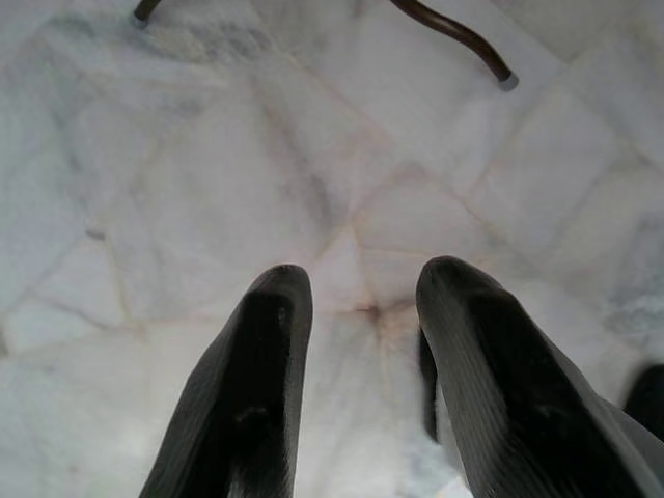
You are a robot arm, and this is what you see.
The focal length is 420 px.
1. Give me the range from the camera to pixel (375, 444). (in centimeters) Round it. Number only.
63
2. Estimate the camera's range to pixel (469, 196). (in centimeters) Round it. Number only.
68
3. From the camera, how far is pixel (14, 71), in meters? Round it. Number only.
0.83
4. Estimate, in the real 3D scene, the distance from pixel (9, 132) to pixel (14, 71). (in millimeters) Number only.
137
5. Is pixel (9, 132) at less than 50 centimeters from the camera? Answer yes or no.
No.
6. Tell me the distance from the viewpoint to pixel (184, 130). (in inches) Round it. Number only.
28
